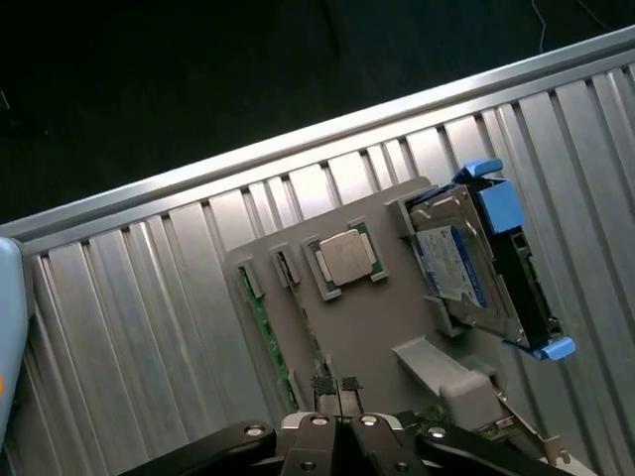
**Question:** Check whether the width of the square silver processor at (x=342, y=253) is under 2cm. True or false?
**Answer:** false

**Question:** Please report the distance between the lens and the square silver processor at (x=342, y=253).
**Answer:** approximately 35.3cm

